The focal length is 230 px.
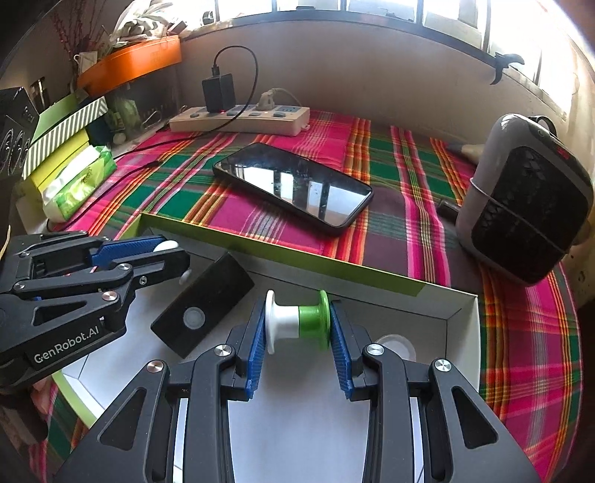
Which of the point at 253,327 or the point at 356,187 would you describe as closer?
the point at 253,327

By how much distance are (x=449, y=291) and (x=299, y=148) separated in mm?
241

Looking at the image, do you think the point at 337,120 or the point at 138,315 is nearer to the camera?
the point at 138,315

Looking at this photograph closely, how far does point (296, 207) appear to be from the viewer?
186mm

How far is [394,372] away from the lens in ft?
0.211

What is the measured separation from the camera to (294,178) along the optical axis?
21.1 centimetres

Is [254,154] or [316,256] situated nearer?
[316,256]

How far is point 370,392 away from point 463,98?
1.568ft

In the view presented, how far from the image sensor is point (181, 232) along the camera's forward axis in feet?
0.484

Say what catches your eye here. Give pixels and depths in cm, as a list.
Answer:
- white-and-green spool [298, 320]: 10.7 cm
- smartphone [294, 184]: 20.5 cm
- green-rimmed white box [280, 254]: 13.0 cm
- black rectangular block [203, 305]: 11.6 cm

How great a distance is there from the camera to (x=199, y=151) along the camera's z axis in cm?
28.1

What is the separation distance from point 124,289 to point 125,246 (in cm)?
5.1

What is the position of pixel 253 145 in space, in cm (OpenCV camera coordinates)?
(-5.1, -12.5, 25.5)

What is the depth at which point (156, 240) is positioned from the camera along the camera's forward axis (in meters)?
0.137

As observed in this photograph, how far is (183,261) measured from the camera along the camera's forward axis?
13.1cm

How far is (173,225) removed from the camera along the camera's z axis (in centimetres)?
14.5

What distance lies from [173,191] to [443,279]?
0.273 meters

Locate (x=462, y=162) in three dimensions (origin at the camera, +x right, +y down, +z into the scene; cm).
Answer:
(27.3, -14.1, 28.2)
